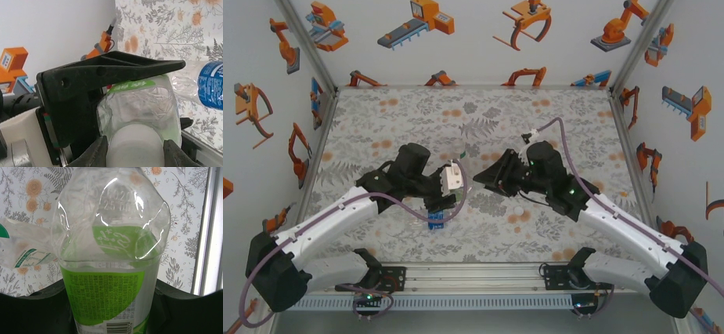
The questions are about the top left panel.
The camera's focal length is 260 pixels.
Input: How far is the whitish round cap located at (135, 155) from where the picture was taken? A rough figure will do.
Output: 14 centimeters
